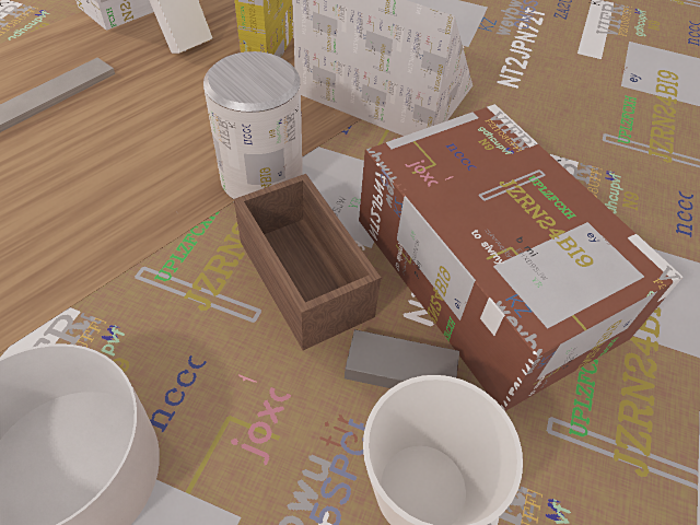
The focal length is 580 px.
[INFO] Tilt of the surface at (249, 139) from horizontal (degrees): 90°
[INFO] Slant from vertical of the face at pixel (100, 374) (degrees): 1°
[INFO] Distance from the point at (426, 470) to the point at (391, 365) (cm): 7.2 cm
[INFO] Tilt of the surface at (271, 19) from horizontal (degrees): 90°
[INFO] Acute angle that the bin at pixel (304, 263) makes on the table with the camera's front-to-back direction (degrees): 33°
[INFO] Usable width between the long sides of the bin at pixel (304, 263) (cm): 5.0 cm
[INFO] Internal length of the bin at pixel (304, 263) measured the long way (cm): 10.5 cm
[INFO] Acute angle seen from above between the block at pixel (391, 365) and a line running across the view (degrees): 12°
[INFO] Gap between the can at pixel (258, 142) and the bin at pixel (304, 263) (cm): 2.2 cm
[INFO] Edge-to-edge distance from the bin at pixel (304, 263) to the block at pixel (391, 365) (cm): 1.0 cm
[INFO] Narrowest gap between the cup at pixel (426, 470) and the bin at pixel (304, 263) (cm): 8.5 cm
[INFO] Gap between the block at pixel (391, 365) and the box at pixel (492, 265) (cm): 0.5 cm
